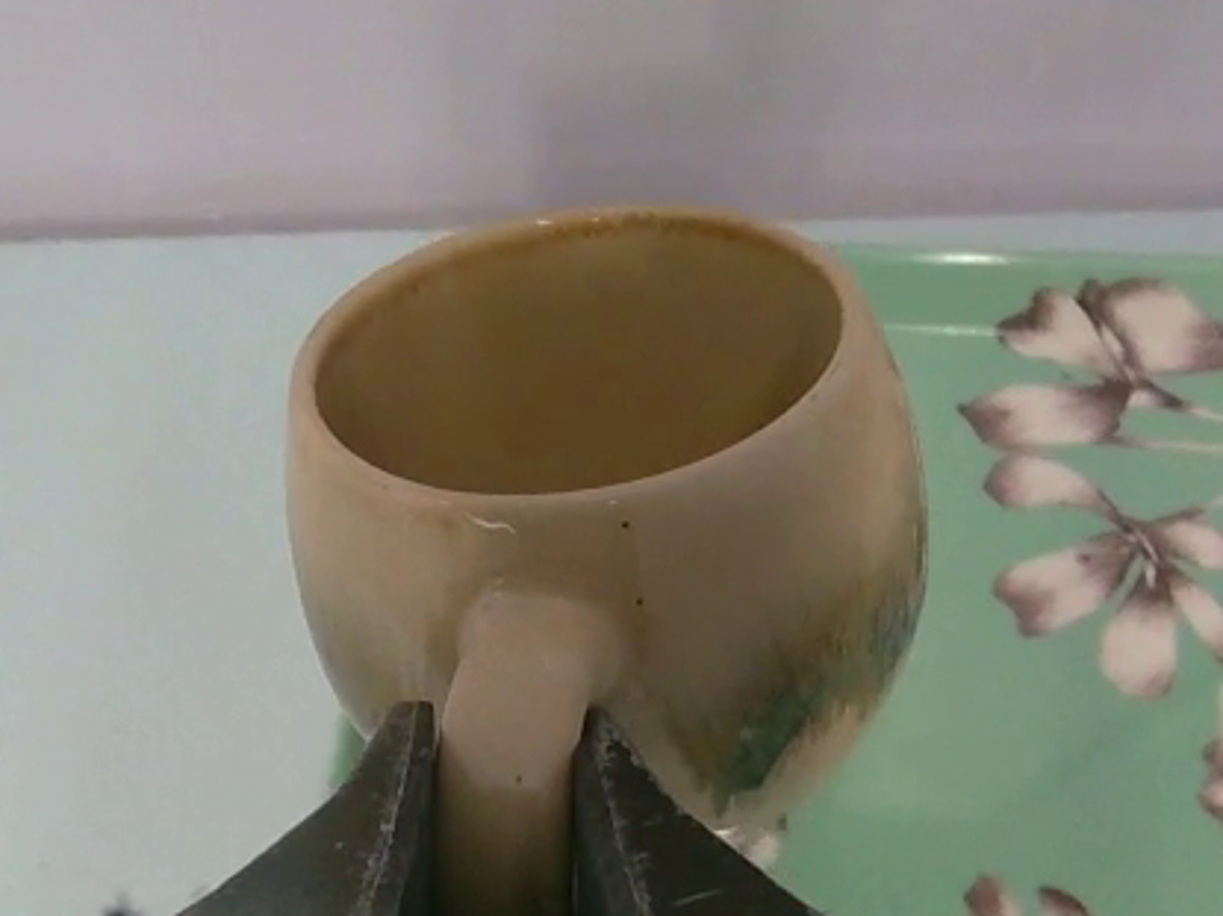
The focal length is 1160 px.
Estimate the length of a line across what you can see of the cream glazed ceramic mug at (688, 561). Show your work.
Physical span ~ 9.2 cm
Opposite edges: (336, 693), (922, 474)
Span in pixels = sqrt((922 - 336)**2 + (693 - 474)**2) = 626 px
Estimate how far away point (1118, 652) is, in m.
0.237
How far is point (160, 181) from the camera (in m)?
0.311
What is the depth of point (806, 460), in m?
0.150
